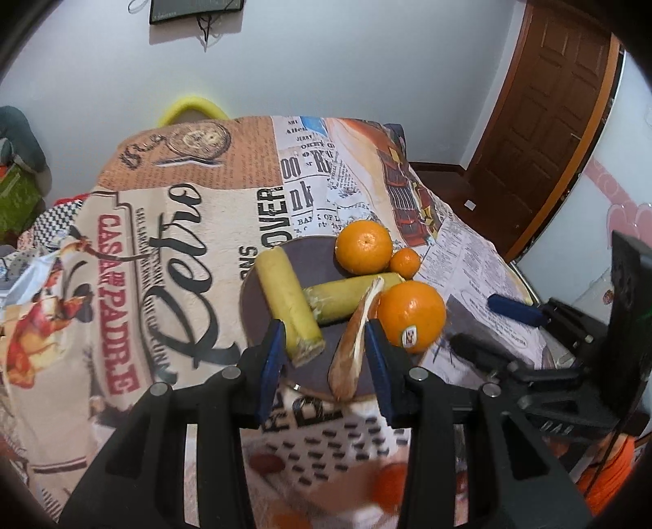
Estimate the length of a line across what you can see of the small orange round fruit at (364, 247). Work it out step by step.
Physical size: about 6.3 cm
Edges: (335, 247), (392, 247)
Size in the image = 392 - 335 = 57 px
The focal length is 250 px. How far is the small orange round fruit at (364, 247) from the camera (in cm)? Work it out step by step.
Depth = focal length * physical size / size in the image = 250 * 6.3 / 57 = 27.6 cm
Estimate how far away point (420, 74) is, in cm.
113.9
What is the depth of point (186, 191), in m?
0.313
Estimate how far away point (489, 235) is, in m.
1.440
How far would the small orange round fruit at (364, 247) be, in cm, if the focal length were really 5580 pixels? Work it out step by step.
Depth = focal length * physical size / size in the image = 5580 * 6.3 / 57 = 616.7 cm
